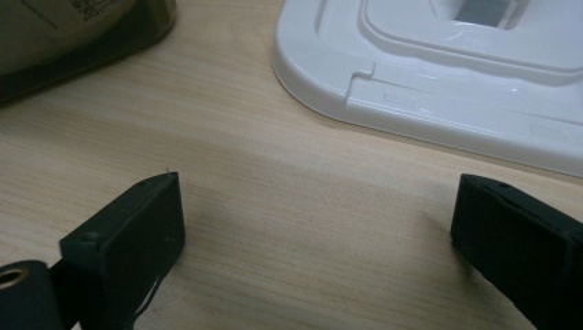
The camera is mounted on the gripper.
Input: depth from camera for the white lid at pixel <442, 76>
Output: 127 millimeters.
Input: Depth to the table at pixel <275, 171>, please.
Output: 110 millimeters.
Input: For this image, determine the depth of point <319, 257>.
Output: 96 millimeters.
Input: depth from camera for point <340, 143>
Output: 116 millimeters.
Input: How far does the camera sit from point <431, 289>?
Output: 92 millimeters.
